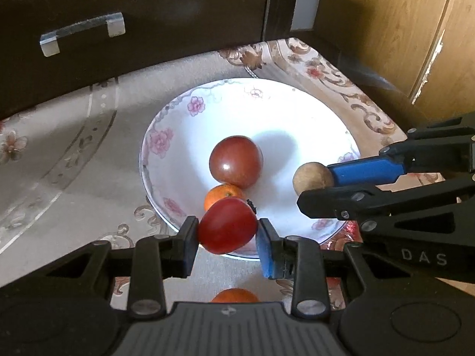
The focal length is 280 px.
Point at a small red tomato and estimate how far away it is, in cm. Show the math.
Location: (228, 224)
Opposite edges: (205, 248), (248, 205)
Apparent size = √((248 − 205)² + (248 − 205)²) = 61 px
Real size ≈ 3.3 cm
Depth = focal length × real size ÷ apparent size = 280 × 3.3 ÷ 61 = 15.1 cm
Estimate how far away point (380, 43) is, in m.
0.662
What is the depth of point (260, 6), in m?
0.325
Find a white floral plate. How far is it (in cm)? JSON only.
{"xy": [293, 128], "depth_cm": 27.1}
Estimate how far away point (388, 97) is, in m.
0.704
